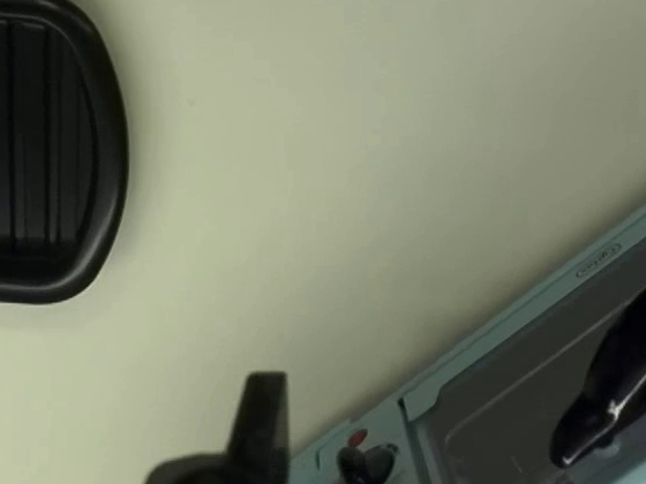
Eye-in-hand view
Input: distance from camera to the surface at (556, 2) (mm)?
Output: approx. 431 millimetres
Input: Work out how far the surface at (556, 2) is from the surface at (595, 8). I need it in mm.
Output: approx. 20 millimetres
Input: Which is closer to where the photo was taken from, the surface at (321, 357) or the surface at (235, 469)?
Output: the surface at (235, 469)
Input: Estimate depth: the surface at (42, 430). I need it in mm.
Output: approx. 484 millimetres
